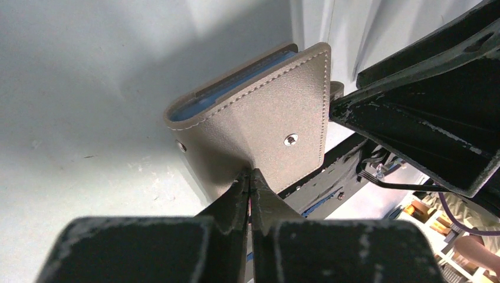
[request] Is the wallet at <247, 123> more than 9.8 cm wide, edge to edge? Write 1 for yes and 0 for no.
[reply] 0
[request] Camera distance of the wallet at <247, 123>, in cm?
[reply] 11.8
